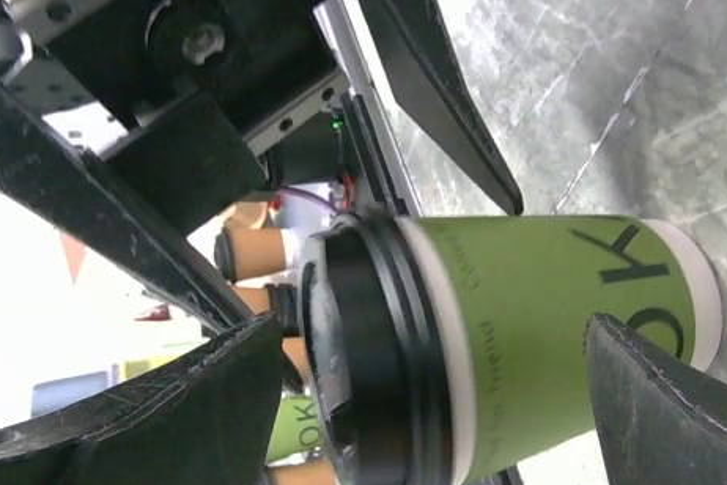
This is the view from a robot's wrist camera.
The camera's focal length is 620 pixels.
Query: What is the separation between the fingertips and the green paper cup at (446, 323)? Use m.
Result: 0.003m
